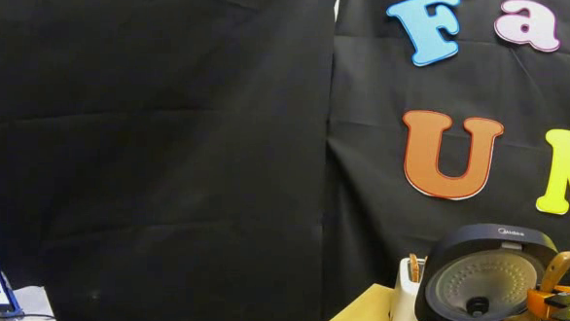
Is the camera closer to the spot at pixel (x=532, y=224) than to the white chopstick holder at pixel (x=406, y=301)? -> nope
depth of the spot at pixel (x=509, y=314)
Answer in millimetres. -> 348 millimetres or so.
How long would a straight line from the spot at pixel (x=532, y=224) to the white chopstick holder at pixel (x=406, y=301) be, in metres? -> ~0.499 metres
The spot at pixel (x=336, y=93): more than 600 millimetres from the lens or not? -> yep
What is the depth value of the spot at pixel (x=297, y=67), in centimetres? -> Maybe 96.1 centimetres.
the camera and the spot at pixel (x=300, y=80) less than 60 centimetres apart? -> nope
